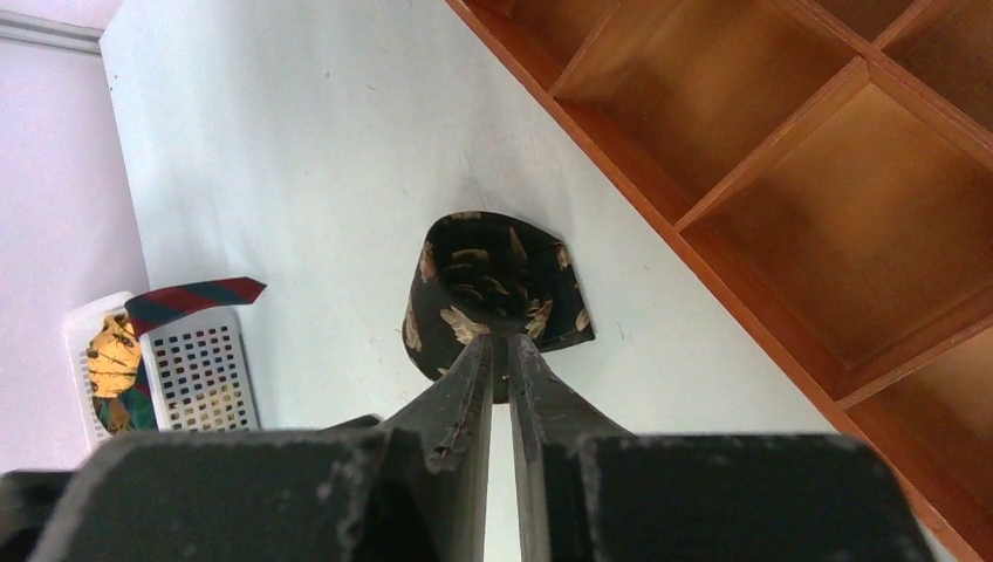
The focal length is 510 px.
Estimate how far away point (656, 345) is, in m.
0.263
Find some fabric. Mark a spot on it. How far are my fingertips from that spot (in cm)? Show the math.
Where the fingertips would meet: pixel (498, 342), depth ≈ 14.9 cm
Fabric: pixel (494, 286), depth ≈ 28.8 cm
Forward = object depth - fingertip depth = 28.8 - 14.9 = 13.9 cm
Right of the fingertips ≈ -0.3 cm
Down from the fingertips ≈ -1.5 cm
Distance = √(forward² + right² + down²) = √(13.9² + (-0.3)² + (-1.5)²) = 14.0 cm
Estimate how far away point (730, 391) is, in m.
0.243
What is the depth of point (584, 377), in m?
0.293
